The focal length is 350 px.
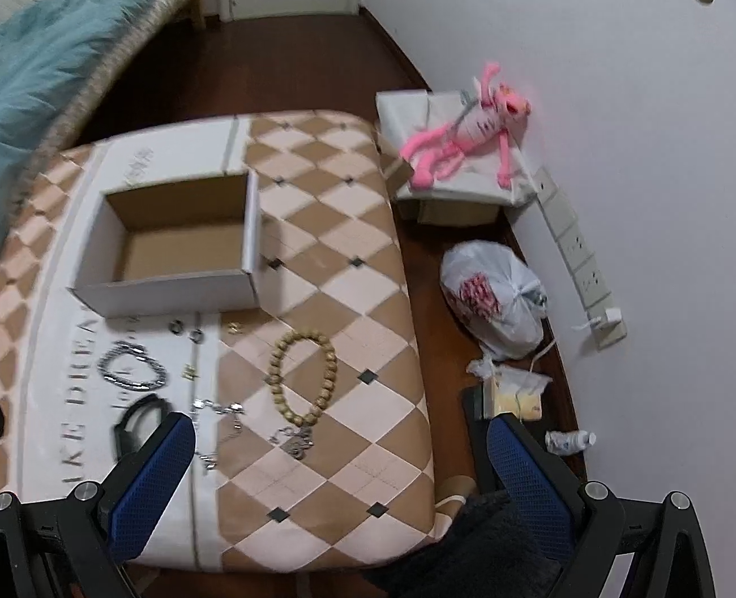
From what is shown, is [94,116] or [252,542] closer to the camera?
[252,542]

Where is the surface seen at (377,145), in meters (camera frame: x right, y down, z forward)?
(0.016, -0.223, 0.472)

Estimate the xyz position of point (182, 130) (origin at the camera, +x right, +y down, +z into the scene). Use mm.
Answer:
(-276, -263, 434)

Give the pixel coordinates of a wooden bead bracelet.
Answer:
(300, 378)

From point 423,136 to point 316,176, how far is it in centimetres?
54.7

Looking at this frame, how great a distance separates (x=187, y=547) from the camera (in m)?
0.214

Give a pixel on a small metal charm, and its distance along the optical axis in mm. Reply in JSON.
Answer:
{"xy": [293, 439], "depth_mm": 276}

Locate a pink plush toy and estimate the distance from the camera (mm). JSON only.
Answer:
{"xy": [462, 135], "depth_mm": 822}

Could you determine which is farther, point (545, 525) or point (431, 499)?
point (431, 499)

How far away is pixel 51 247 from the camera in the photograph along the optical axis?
0.316 metres

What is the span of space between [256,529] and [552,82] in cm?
95.5

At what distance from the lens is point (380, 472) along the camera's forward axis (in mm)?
274

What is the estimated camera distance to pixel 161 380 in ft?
0.910

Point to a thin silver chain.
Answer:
(219, 429)

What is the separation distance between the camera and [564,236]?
0.710 meters

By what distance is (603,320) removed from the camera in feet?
1.829

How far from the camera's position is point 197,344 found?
0.984 feet

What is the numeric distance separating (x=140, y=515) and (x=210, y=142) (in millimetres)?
487

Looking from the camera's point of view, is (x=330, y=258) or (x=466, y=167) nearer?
(x=330, y=258)

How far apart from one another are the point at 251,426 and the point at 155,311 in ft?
0.494

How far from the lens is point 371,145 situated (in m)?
0.457
